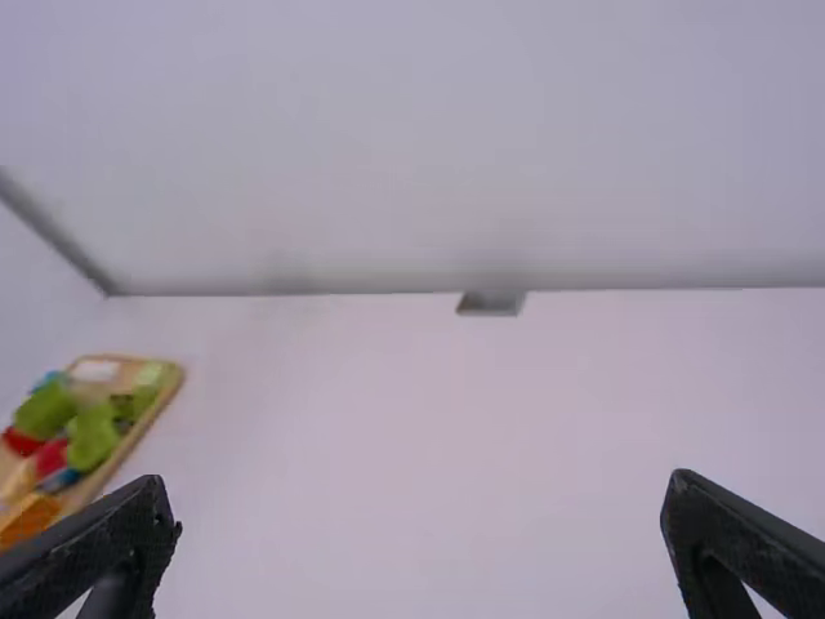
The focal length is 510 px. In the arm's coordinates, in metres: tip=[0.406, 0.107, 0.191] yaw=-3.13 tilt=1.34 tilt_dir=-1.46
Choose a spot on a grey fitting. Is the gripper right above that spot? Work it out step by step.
Grey fitting: at (490, 303)
Spot straight below the gripper: below the image
Gap right in the image ~ -0.025 m
Gap up in the image ~ 0.328 m
Image right, in the arm's axes = (cos(yaw), sin(yaw)) = (cos(-3.13), sin(-3.13)) = (-1.000, -0.012)
Image up, in the arm's axes = (-sin(yaw), cos(yaw)) = (0.012, -1.000)
Move = gap right * image right + gap up * image up = -0.025 * (-1.000, -0.012) + 0.328 * (0.012, -1.000) = (0.029, -0.328) m
Target = tip + move = (0.406, 0.107) + (0.029, -0.328) = (0.435, -0.221) m
Distance to move = sqrt(0.029**2 + (-0.328)**2) = 0.329 m
Lined up (within 0.02 m)? 0.329 >= 0.02, so no
